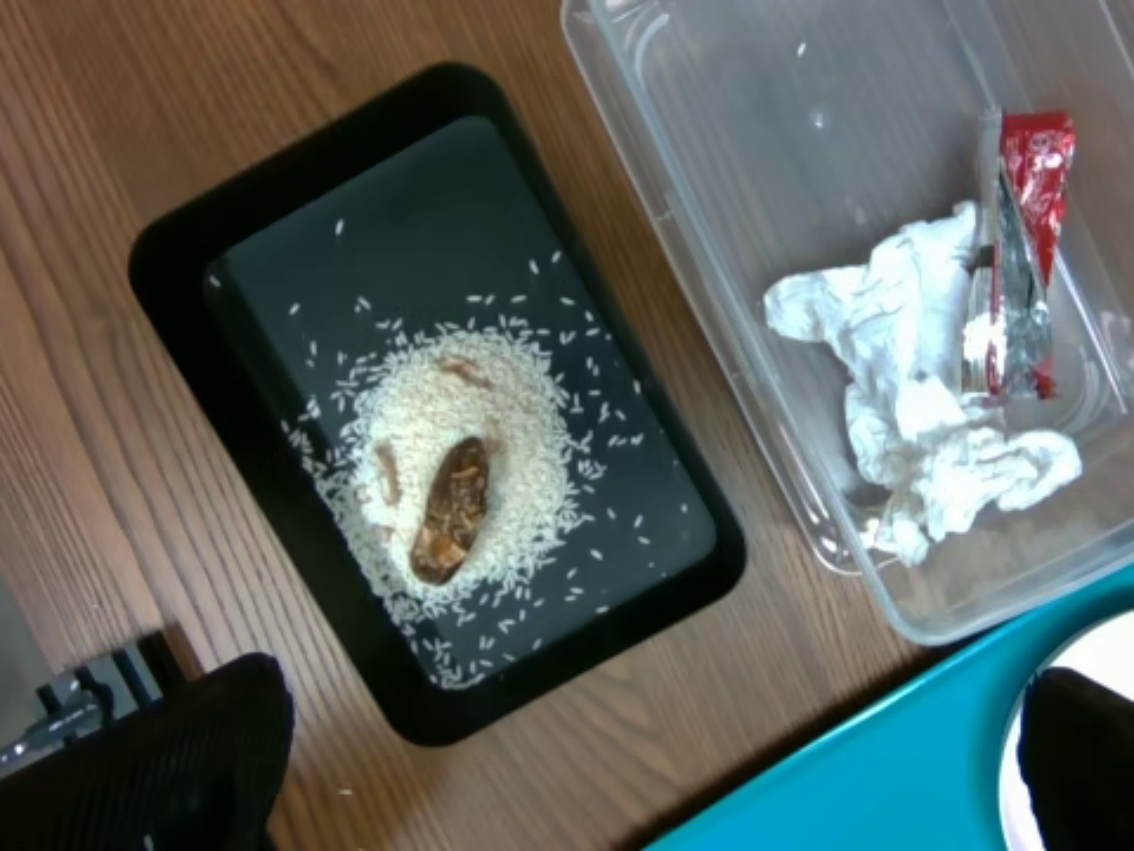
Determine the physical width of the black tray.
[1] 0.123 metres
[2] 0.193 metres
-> [2]
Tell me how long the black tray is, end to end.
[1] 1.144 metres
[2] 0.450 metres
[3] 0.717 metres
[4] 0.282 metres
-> [4]
